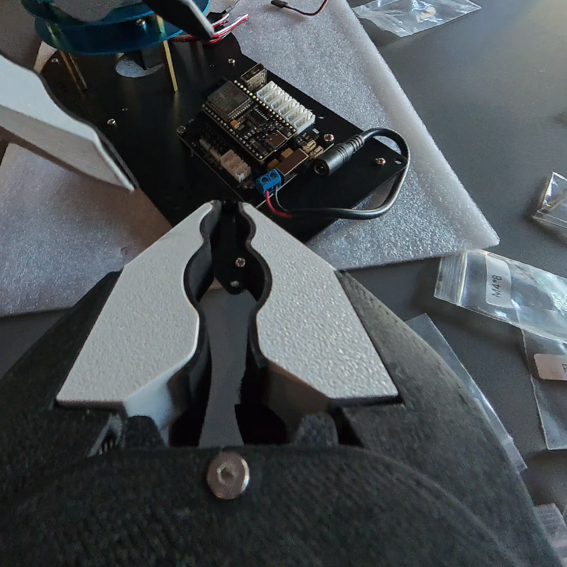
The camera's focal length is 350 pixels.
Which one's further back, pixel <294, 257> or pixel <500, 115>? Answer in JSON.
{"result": "pixel <500, 115>"}

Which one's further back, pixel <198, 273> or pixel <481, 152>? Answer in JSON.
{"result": "pixel <481, 152>"}

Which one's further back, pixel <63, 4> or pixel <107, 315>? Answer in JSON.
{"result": "pixel <63, 4>"}

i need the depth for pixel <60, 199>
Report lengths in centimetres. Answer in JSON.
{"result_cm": 18.9}

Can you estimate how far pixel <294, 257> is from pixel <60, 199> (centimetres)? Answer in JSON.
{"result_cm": 17.0}

